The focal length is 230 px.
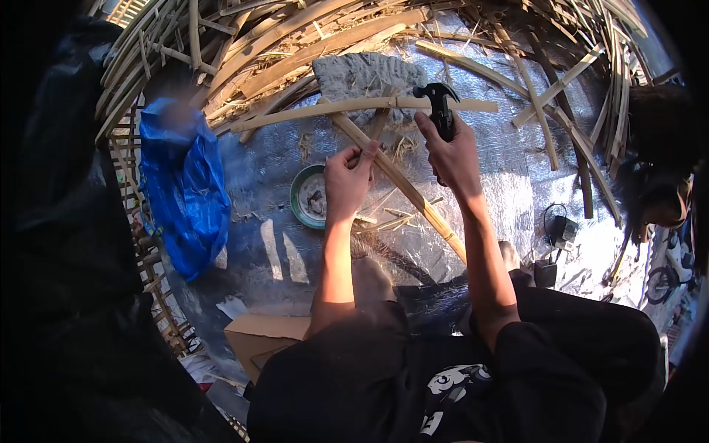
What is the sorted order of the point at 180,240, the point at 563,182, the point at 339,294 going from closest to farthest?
1. the point at 339,294
2. the point at 563,182
3. the point at 180,240

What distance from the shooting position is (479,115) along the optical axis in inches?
15.84

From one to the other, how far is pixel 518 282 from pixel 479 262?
199 mm

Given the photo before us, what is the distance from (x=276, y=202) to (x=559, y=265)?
0.773 meters

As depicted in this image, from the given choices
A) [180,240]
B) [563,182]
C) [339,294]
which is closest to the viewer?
[339,294]

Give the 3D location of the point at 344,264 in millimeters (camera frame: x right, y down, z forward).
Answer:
(-29, 73, 353)

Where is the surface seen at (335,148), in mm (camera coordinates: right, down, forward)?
(-59, -148, 466)

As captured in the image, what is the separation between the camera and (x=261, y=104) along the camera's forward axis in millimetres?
489

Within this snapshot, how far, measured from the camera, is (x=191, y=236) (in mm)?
500

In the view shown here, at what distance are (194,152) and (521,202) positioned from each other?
78.2cm

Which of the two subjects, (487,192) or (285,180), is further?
(285,180)

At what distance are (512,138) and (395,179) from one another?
300 millimetres

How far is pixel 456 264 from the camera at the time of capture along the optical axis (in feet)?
1.513

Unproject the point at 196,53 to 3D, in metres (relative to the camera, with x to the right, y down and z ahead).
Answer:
(-0.419, -0.415, 0.336)

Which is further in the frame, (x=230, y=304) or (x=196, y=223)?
(x=230, y=304)

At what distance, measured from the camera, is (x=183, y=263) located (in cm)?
55.1

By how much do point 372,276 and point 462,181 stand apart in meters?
0.281

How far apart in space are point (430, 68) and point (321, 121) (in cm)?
27.4

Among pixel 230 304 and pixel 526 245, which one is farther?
pixel 230 304

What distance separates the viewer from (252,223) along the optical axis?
1.723 ft

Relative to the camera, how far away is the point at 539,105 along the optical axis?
0.345m

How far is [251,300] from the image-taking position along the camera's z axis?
0.561m

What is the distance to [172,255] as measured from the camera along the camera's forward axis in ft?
1.831
